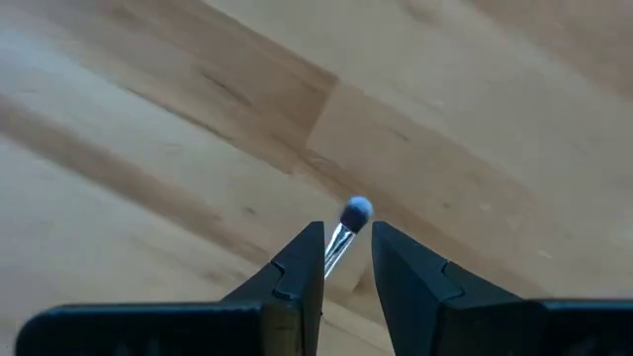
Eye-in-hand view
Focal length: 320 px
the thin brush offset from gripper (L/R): Right 0.5 cm
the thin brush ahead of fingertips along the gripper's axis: 2.5 cm
